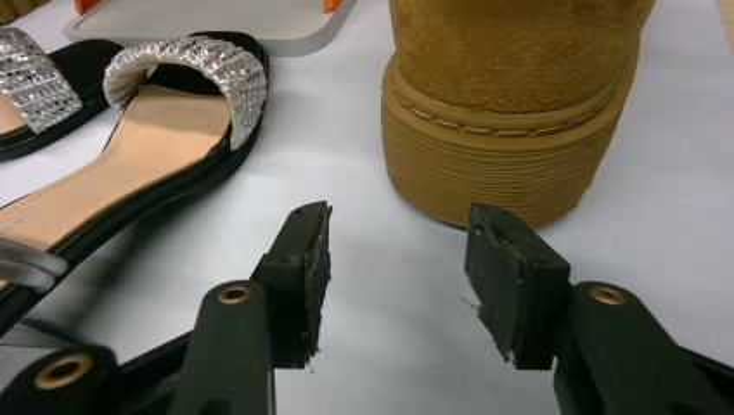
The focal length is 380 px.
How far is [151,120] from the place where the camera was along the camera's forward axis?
20.0 centimetres

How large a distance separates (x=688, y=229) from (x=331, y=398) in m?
0.138

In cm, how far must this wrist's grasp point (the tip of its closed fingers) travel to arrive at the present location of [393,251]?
3.6

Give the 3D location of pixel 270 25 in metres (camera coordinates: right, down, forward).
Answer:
(-0.063, -0.123, 0.251)

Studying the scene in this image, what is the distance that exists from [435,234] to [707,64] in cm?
15.8

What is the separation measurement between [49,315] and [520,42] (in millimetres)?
203

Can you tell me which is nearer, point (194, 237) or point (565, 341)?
point (565, 341)

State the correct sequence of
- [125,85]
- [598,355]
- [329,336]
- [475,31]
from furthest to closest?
[125,85], [329,336], [475,31], [598,355]

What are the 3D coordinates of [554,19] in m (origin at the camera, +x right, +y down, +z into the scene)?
(0.046, -0.046, 0.091)

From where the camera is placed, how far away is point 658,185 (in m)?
0.145

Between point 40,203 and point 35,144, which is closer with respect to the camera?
point 40,203

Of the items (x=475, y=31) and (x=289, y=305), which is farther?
(x=475, y=31)

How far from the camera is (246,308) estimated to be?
0.213ft

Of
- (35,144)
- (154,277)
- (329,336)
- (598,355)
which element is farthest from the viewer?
(35,144)

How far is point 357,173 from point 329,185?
14 mm

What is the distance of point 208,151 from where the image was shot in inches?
6.83

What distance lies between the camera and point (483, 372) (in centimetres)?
11.7

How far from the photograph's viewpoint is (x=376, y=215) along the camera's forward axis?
6.22 inches

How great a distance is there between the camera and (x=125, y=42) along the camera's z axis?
0.926ft

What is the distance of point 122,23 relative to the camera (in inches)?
11.66

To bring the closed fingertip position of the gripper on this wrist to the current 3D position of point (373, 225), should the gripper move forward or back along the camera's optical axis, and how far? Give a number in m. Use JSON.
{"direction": "forward", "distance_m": 0.043}

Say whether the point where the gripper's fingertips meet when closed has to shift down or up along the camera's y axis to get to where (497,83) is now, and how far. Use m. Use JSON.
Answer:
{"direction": "up", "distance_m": 0.043}

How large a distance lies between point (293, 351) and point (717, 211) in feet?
0.512

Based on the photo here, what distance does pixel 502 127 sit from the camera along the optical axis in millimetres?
111

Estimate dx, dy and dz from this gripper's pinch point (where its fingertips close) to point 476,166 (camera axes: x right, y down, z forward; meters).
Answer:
(0.026, -0.022, 0.007)

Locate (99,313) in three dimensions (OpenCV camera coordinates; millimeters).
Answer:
(-110, 44, 154)

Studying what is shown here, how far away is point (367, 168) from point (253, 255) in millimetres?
64
